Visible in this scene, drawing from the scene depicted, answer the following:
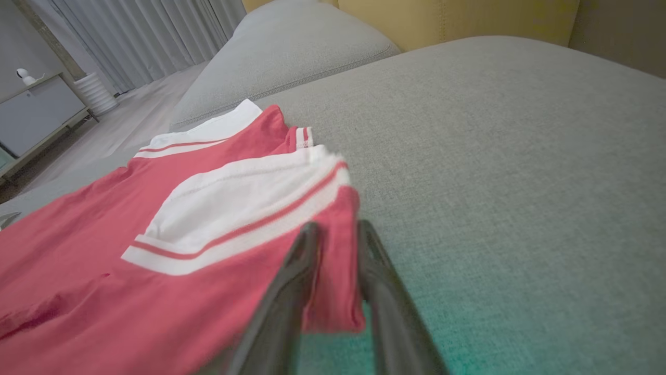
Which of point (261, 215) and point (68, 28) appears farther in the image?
point (68, 28)

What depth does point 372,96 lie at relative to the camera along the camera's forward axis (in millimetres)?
256

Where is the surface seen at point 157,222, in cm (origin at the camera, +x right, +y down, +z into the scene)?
(-11.6, 0.8, 16.8)

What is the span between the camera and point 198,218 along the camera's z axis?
6.48 inches

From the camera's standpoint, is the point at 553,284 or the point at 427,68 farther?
the point at 427,68

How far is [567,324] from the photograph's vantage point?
9.9cm

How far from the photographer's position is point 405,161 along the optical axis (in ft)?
0.574

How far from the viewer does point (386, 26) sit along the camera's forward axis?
2.155ft

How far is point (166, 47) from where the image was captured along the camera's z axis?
2911 millimetres

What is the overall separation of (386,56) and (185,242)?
0.532 meters

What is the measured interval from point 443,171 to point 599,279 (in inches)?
3.57

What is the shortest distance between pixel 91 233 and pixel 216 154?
0.375 feet

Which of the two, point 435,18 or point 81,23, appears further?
point 81,23

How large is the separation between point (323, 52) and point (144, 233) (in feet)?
1.711

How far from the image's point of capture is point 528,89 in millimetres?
206

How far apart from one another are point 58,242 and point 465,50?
0.458 meters

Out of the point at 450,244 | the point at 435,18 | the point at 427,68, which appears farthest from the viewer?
the point at 435,18

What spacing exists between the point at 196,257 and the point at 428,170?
0.492 ft

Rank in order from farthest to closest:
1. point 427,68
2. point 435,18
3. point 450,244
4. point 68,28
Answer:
point 68,28, point 435,18, point 427,68, point 450,244

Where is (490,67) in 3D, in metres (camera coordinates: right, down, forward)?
(0.156, -0.141, 0.250)

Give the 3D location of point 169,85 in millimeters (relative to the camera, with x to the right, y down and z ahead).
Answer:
(-1706, -1284, 2610)

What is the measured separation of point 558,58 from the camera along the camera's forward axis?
0.800 ft

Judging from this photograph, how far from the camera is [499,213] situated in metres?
0.135
